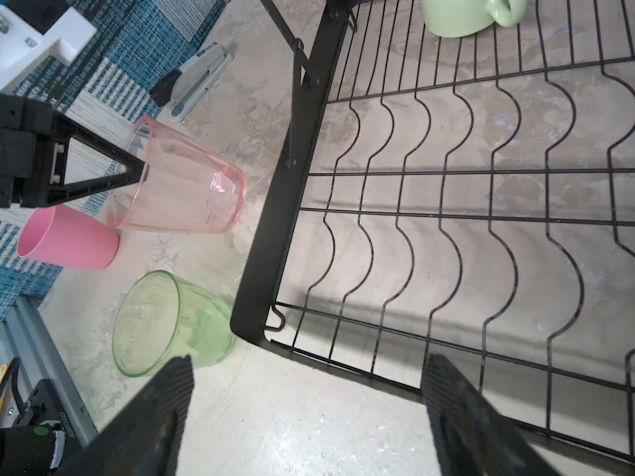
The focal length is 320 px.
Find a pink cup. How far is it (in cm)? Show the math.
Location: (66, 239)
Edges: (63, 266), (75, 210)
Apparent size = sqrt((75 - 63)^2 + (266 - 210)^2) = 57 px
Physical size: about 7.8 cm
Distance = focal length * physical size / apparent size = 320 * 7.8 / 57 = 43.8 cm
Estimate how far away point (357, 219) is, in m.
0.316
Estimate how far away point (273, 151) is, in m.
0.434
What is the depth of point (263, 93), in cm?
49.9
